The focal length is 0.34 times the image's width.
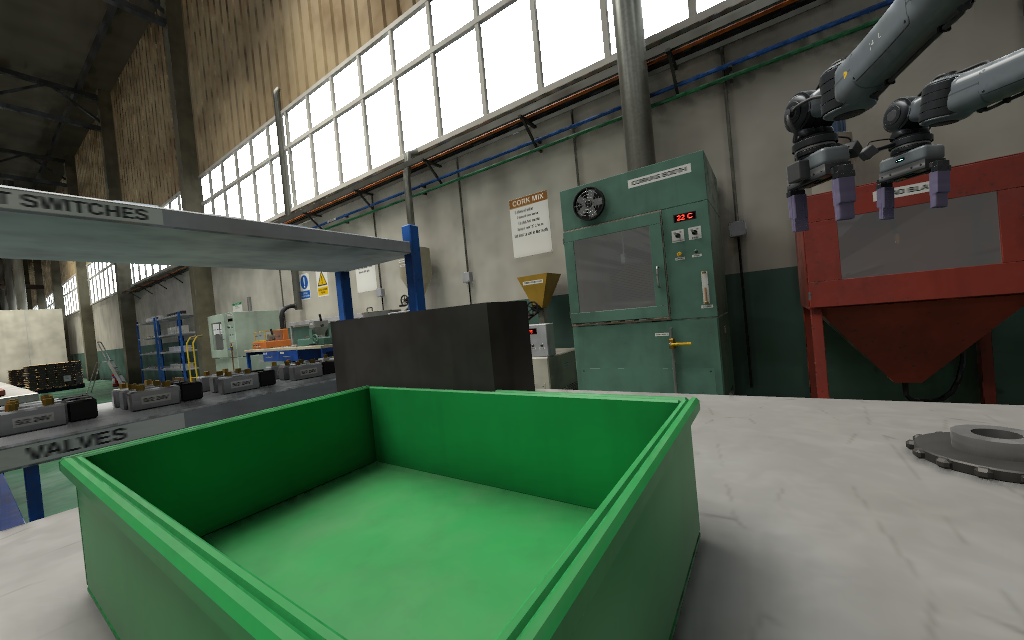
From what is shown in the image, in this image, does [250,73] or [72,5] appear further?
[72,5]

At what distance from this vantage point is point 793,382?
251.3 centimetres

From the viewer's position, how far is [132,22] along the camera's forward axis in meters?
8.850

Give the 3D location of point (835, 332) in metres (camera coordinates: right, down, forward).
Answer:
(2.027, 0.078, 2.377)

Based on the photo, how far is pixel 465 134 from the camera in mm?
3596

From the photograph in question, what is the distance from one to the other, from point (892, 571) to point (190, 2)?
1172.6cm

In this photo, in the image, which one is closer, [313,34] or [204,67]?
[313,34]

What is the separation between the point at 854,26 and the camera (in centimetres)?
224.2

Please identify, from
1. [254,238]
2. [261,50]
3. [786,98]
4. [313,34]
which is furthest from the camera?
[261,50]

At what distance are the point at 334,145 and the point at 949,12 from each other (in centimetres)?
593.3

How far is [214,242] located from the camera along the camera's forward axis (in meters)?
0.779

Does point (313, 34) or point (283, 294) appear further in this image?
point (283, 294)

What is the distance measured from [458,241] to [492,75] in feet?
5.324

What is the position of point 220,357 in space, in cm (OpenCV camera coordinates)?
(-465.1, 59.8, 605.4)

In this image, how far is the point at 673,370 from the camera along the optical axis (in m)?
2.251

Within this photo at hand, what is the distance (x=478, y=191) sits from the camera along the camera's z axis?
387.1cm

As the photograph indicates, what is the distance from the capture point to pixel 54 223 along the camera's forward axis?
1.909 feet

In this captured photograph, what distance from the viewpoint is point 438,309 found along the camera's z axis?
32.6 centimetres

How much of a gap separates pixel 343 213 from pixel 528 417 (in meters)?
5.635

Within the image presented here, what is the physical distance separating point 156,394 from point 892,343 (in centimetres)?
281.2

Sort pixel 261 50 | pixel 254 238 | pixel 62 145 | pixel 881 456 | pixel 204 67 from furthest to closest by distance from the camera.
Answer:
pixel 62 145 → pixel 204 67 → pixel 261 50 → pixel 254 238 → pixel 881 456

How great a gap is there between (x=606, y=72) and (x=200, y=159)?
8.708m

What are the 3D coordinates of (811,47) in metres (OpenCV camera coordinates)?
(1.824, -1.660, 2.311)
